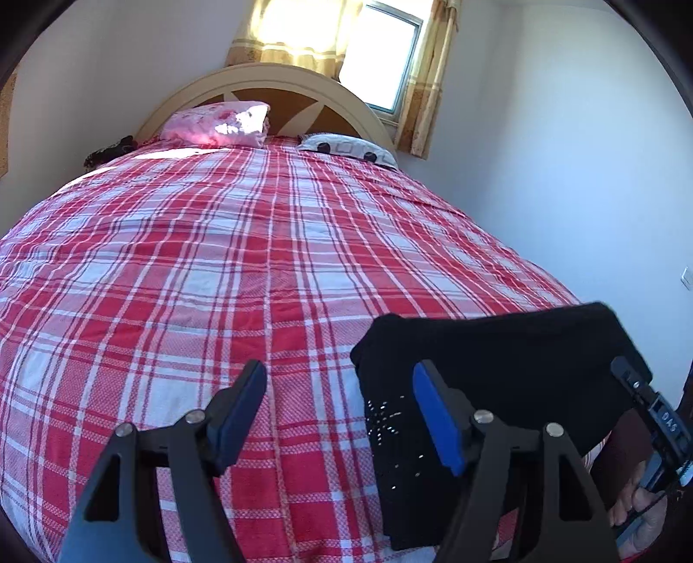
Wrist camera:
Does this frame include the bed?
Yes
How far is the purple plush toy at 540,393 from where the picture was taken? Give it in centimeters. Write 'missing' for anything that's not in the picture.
missing
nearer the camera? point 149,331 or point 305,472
point 305,472
